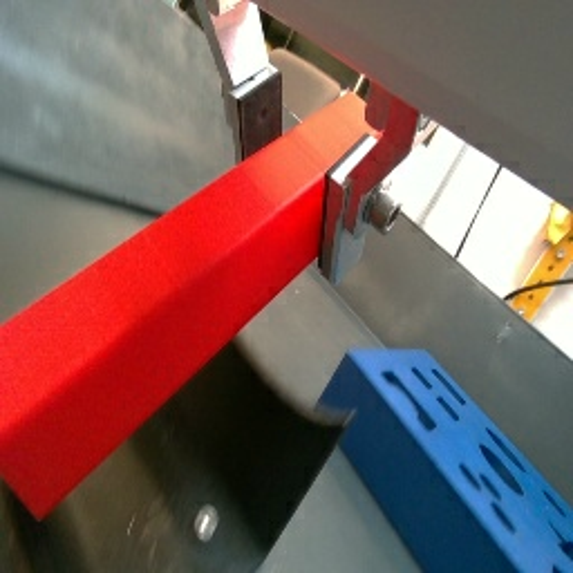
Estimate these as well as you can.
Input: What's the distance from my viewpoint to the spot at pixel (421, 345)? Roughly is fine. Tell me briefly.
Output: Somewhere near 21 inches.
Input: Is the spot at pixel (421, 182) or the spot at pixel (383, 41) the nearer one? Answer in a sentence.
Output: The spot at pixel (383, 41) is closer.
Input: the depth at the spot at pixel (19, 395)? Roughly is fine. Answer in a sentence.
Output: The camera is 3 inches from the spot at pixel (19, 395).
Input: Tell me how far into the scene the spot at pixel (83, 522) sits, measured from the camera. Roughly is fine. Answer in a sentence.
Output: It's about 5 inches away.
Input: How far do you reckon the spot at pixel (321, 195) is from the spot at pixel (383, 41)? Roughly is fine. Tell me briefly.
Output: Roughly 2 inches.
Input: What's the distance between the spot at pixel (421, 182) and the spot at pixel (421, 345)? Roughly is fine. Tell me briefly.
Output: Best guess: 11 inches.
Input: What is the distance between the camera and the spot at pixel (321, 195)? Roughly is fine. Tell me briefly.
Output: Roughly 5 inches from the viewpoint.
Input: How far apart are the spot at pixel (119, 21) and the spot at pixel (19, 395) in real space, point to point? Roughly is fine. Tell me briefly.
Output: Close to 15 inches.
